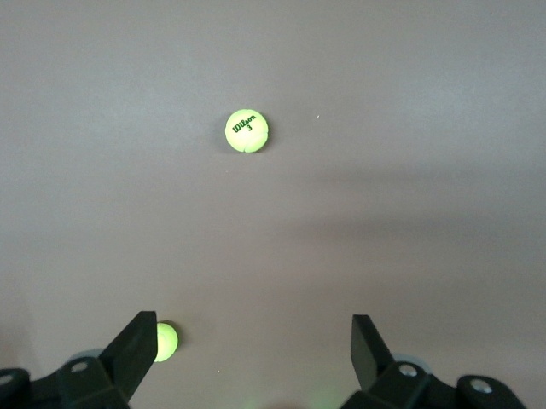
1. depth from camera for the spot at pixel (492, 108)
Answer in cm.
It's roughly 56 cm from the lens.
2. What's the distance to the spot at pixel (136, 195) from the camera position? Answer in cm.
Close to 58 cm.
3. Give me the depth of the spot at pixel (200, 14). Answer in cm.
It's 53 cm away.
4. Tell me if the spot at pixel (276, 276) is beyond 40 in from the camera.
No
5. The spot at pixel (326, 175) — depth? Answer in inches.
Close to 23 in.
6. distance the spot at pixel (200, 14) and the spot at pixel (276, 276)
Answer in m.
Around 0.46 m.
